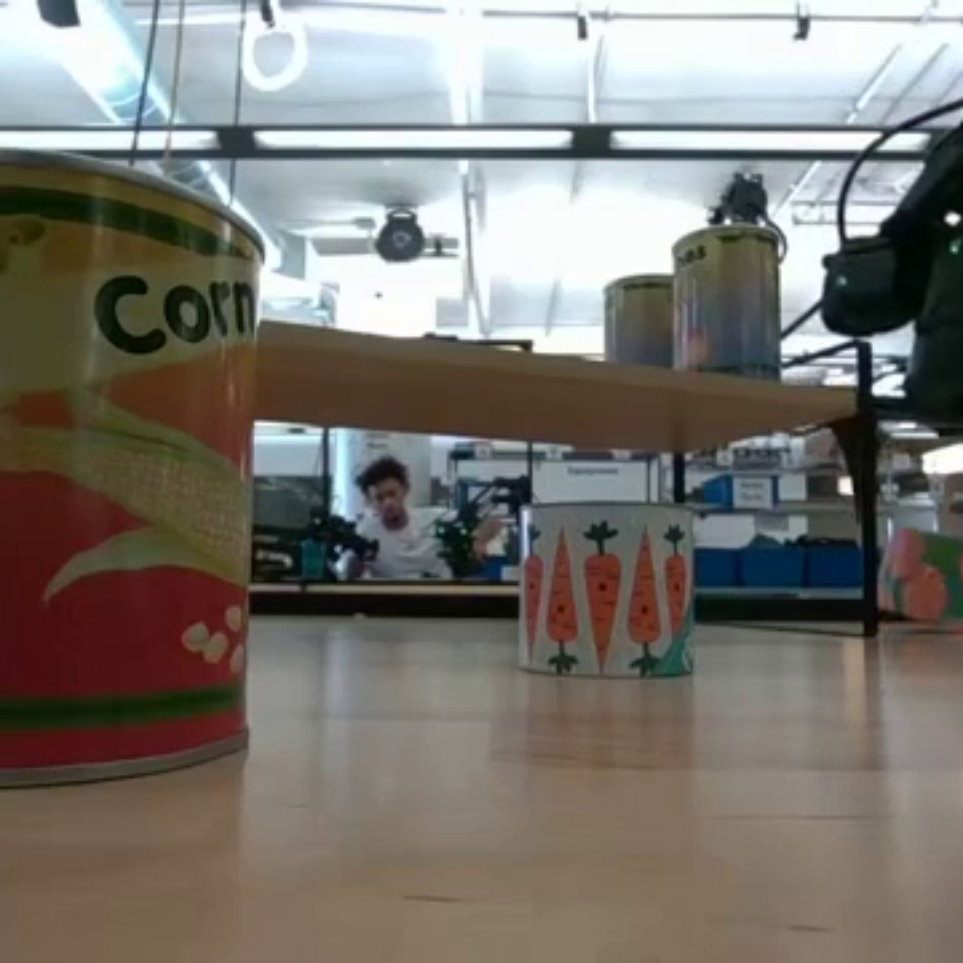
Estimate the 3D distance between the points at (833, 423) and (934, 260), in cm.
12.9
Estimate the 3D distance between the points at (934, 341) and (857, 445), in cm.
8.4
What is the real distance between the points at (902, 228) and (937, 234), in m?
0.029
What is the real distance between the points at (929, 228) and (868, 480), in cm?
18.1
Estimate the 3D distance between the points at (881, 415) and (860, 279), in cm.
10.5
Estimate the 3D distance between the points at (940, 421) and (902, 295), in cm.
10.0
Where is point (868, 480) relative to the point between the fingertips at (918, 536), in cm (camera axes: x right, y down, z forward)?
-2.2, -3.9, 3.0
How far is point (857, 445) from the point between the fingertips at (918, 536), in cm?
7.4
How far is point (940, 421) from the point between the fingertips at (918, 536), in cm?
8.0
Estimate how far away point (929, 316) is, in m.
0.593
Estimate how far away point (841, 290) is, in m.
0.659
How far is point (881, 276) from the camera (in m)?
0.630
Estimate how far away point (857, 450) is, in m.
0.610
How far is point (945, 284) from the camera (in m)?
0.588
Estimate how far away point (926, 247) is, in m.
0.619
